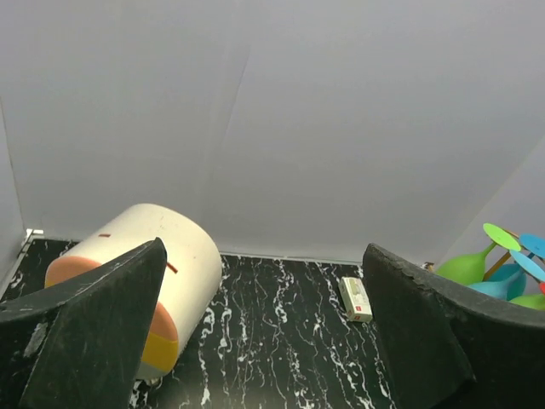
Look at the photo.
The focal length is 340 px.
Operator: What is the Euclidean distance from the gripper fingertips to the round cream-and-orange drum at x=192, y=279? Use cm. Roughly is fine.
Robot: 39 centimetres
